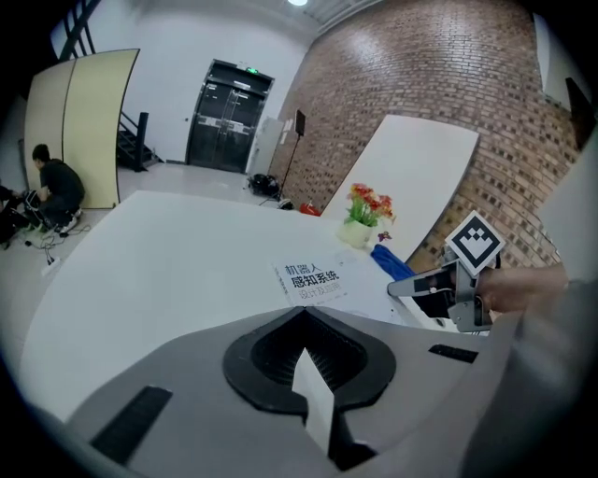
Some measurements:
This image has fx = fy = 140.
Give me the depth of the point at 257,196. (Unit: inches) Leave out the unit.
114.2
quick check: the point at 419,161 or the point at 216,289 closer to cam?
point at 216,289
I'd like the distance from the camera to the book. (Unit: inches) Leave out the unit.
9.6
